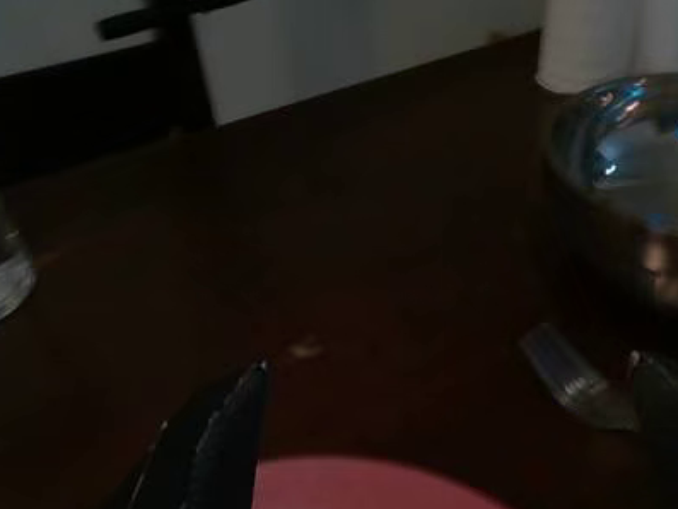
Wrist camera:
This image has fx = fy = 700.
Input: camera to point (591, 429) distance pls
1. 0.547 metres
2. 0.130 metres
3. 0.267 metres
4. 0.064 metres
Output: 3
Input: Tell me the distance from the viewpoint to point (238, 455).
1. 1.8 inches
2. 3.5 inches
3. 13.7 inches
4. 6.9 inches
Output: 2
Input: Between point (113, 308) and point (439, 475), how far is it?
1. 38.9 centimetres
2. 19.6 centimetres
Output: 2
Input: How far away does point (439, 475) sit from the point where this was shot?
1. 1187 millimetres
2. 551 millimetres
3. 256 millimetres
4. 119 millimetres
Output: 3
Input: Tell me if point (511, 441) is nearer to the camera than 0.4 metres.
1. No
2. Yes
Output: 2
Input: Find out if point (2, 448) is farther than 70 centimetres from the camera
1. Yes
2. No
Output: 2
